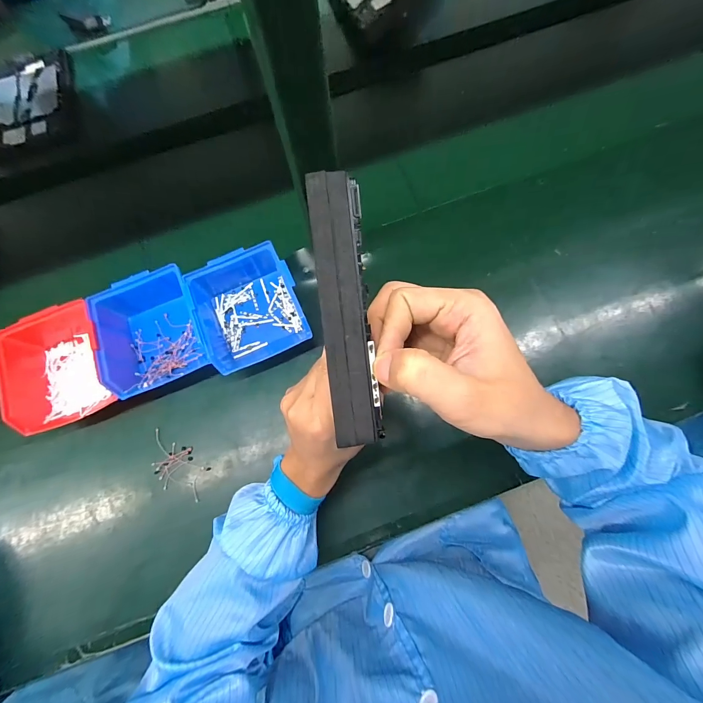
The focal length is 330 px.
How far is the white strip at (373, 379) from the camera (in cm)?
18.6
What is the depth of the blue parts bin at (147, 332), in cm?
42.2
